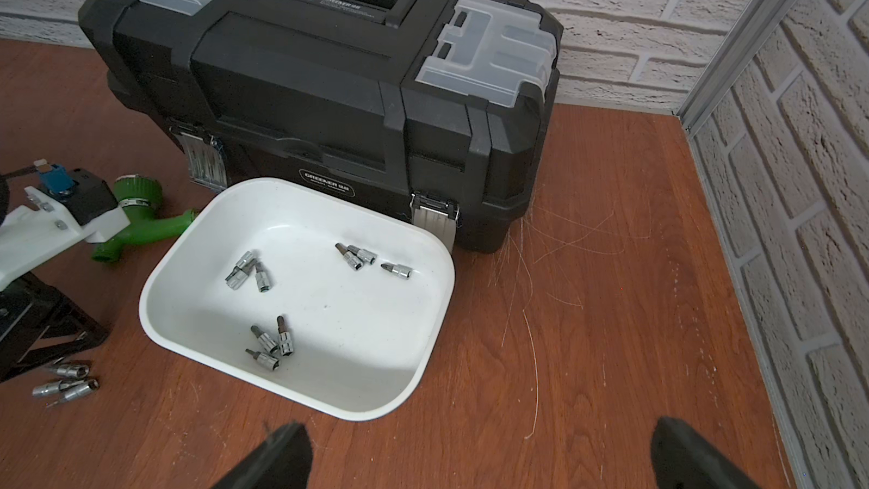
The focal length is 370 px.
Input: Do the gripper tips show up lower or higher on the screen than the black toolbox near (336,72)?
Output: The gripper tips are lower in the photo.
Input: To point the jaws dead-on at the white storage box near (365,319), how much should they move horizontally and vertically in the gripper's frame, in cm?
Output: The sideways and vertical offset from the gripper's axis to the white storage box near (365,319) is 12.0 cm left and 14.6 cm down.
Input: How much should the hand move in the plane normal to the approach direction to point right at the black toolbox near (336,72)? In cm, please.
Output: The alignment correction needed for the black toolbox near (336,72) in the gripper's own frame is 11.8 cm left and 6.6 cm up.
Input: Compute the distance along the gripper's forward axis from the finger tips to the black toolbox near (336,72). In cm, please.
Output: Along the tool axis, the black toolbox near (336,72) sits beyond the tool tip by 24.7 cm.
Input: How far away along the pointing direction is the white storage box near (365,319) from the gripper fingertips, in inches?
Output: Projected onto the approach axis, the distance from the fingertips to the white storage box near (365,319) comes to 9.0 in.
